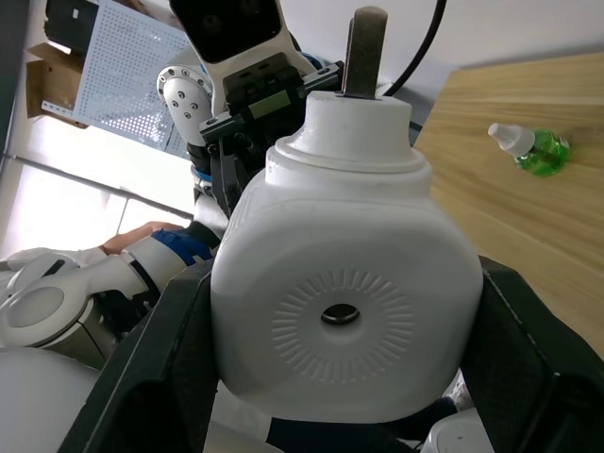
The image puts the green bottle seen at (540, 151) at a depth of 0.369 m.
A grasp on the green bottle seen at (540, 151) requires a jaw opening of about 0.043 m.
